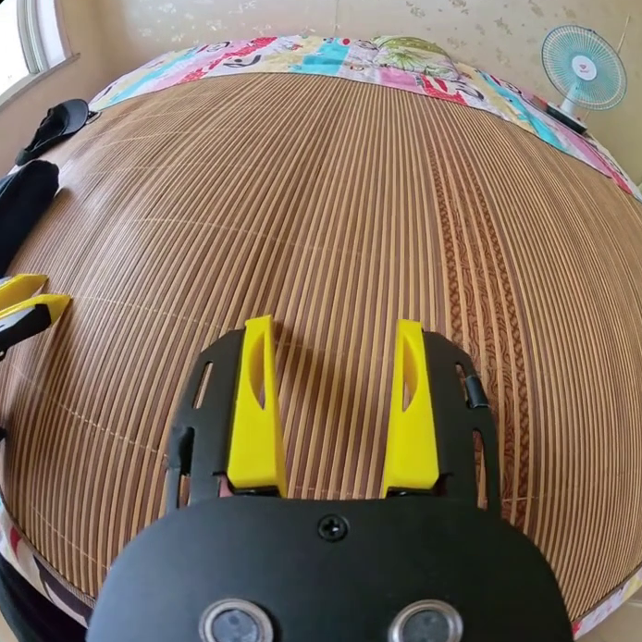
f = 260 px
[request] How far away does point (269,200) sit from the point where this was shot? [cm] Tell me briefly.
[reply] 23.3 centimetres or so.
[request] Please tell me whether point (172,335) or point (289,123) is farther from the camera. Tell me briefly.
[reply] Point (289,123) is the farther one.
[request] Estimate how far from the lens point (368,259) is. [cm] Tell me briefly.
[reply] I'd estimate 20.7 centimetres.
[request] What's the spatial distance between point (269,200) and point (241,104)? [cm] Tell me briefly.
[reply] The distance is about 29.4 centimetres.
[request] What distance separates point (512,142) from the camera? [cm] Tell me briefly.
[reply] Point (512,142) sits about 34.6 centimetres away.
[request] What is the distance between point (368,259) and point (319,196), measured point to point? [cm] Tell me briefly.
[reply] About 8.9 centimetres apart.
